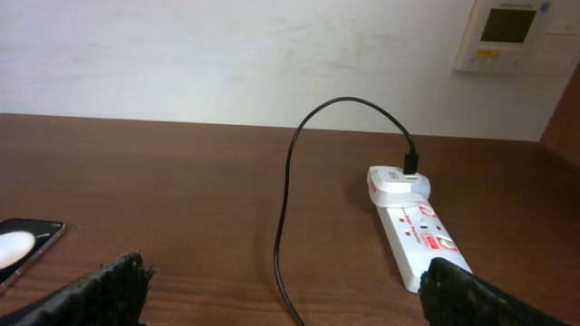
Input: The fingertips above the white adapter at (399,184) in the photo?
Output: No.
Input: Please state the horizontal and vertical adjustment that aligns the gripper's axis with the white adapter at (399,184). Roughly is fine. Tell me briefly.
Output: Move 13cm right and 10cm down.
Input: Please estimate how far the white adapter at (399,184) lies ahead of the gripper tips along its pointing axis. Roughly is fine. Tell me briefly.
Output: Approx. 24cm.
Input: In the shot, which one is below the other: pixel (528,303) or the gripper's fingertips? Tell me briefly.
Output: In the shot, pixel (528,303) is below the gripper's fingertips.
